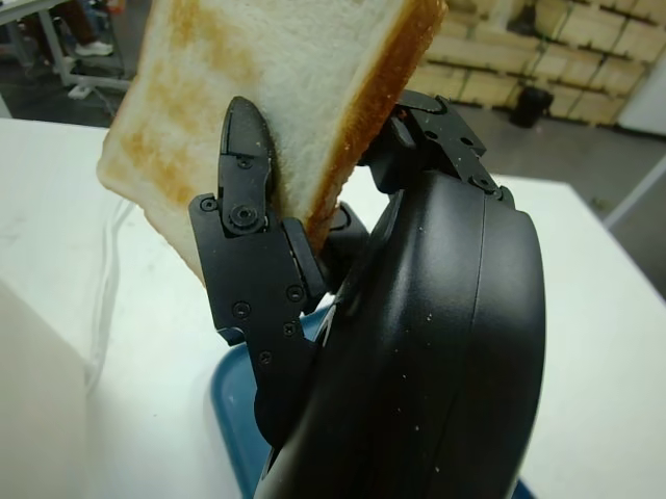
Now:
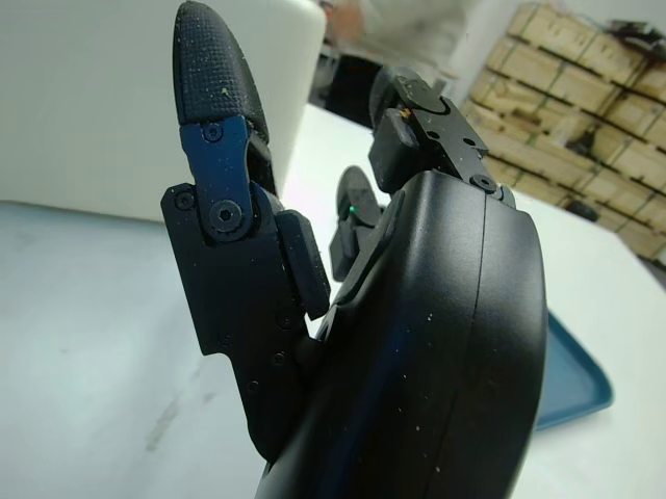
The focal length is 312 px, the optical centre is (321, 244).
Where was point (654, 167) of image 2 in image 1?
[600, 29]
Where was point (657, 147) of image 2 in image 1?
[600, 6]
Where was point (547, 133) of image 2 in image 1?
[486, 18]
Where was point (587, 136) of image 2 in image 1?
[527, 11]
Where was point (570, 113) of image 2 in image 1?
out of view
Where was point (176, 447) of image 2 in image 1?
out of view
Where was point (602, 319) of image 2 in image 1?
[552, 382]
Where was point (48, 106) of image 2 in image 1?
out of view
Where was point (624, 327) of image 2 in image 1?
[580, 376]
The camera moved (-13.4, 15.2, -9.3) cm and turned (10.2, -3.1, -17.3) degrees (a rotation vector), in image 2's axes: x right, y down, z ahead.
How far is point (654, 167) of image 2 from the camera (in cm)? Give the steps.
Match in image 1: (600, 29)
Lens distortion: too large to triangulate
Estimated depth: about 325.6 cm
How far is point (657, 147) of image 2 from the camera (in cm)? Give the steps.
Match in image 1: (600, 6)
Lens distortion: too large to triangulate
Estimated depth: about 312.6 cm
